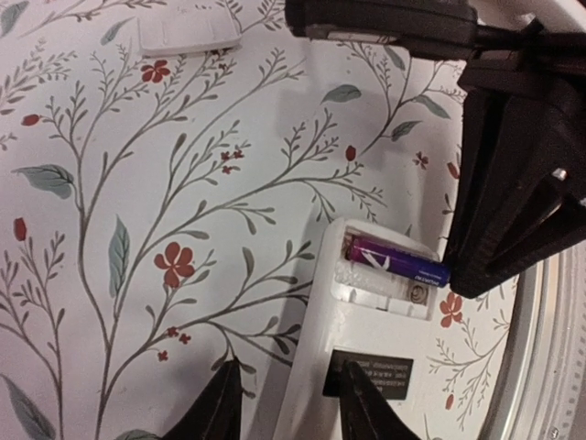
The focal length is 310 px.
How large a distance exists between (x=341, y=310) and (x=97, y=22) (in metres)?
0.181

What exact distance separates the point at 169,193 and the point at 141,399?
0.078 meters

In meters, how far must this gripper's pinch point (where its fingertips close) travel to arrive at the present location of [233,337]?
0.026

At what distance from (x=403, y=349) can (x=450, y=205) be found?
0.288ft

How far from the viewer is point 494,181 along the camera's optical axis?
0.289 feet

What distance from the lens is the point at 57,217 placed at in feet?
0.317

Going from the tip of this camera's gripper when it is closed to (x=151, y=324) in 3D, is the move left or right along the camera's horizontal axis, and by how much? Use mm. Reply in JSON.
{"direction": "left", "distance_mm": 50}

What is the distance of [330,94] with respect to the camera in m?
0.150

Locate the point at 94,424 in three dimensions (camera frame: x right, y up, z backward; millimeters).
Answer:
(-71, -76, -81)

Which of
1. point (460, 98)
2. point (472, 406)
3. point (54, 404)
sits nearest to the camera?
point (54, 404)

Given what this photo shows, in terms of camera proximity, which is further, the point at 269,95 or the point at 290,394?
the point at 269,95

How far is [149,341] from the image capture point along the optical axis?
9.7 centimetres

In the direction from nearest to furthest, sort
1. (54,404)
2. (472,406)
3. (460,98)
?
1. (54,404)
2. (472,406)
3. (460,98)

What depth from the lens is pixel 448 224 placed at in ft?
0.501

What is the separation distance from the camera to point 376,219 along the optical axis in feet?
0.455

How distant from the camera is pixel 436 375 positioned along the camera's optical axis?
12.8cm

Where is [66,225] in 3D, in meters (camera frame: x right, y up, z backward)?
(-0.084, -0.004, -0.097)

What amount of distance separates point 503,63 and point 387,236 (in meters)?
0.083

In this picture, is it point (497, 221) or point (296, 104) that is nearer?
point (497, 221)

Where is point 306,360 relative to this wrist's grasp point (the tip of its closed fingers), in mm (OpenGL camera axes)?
(5, 3, -4)

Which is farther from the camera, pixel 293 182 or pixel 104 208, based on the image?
pixel 293 182

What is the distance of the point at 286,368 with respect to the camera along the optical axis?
109 mm

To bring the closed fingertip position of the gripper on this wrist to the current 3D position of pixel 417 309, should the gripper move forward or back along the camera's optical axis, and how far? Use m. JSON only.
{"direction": "forward", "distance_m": 0.021}

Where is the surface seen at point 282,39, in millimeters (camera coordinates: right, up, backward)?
(-4, 95, -152)

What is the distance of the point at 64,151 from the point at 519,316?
0.267 m

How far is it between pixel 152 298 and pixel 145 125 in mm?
70

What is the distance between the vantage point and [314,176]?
135mm
